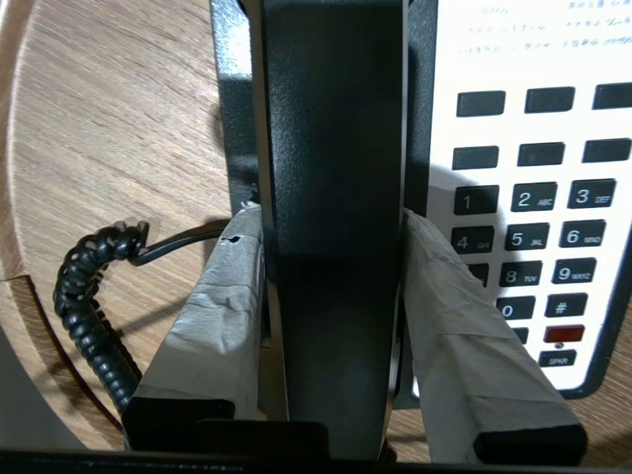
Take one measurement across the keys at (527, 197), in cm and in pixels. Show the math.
Actual size ≈ 1.5 cm
Edge pixels: (512, 198), (555, 196)
Size in the image = √((555 - 512)² + (198 - 196)²) = 43 px
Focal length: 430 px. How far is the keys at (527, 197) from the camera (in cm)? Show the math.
Depth = focal length × actual size / size in the image = 430 × 1.5 / 43 = 15.0 cm
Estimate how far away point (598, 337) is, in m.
0.173
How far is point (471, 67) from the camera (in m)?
0.142
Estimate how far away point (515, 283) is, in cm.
16.5
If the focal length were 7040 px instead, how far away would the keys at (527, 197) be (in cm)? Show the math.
Depth = focal length × actual size / size in the image = 7040 × 1.5 / 43 = 245.6 cm
